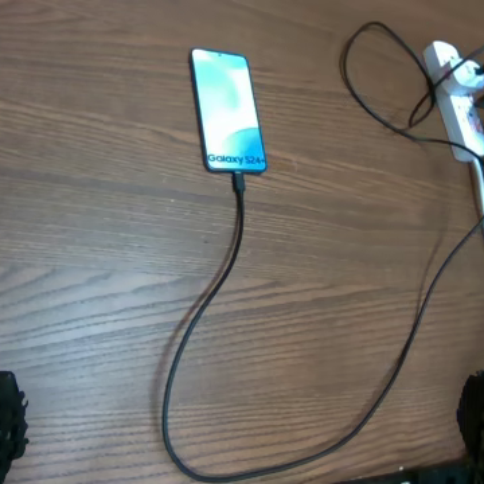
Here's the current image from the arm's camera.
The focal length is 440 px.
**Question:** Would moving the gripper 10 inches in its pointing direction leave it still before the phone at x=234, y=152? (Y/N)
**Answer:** Y.

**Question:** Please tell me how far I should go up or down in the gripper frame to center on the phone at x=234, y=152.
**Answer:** Down 2.1 inches.

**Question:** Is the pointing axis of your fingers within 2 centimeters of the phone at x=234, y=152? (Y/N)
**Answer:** N.

